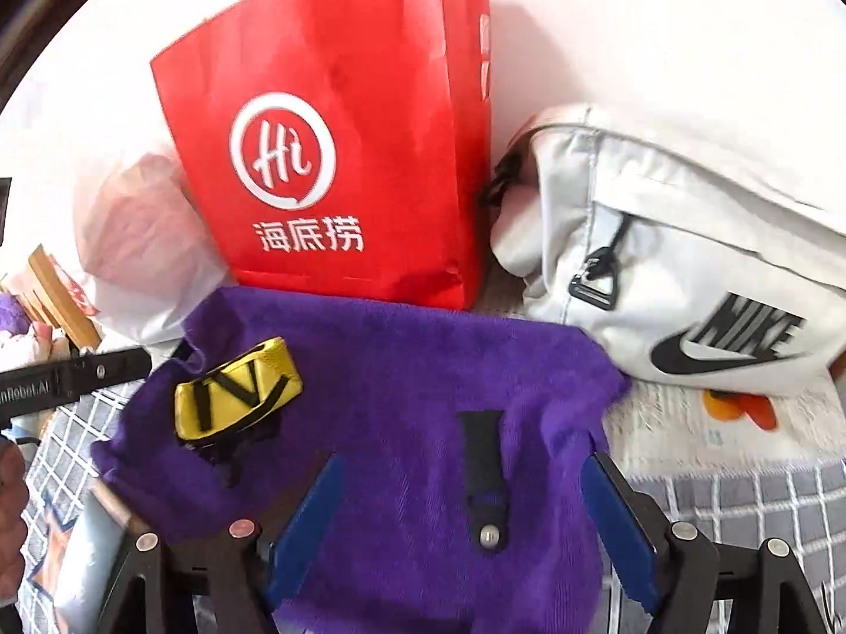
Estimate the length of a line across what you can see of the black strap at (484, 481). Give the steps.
Real span ≈ 2.5 cm
Edge pixels: (464, 483), (506, 480)
Span in pixels = sqrt((506 - 464)^2 + (483 - 480)^2) = 42 px
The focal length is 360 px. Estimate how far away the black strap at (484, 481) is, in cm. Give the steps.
Depth = focal length * real span / span in pixels = 360 * 2.5 / 42 = 21.4 cm
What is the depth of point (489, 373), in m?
0.248
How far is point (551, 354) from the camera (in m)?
0.232
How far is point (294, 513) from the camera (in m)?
0.076
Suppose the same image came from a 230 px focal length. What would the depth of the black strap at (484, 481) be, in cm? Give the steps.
Depth = focal length * real span / span in pixels = 230 * 2.5 / 42 = 13.7 cm
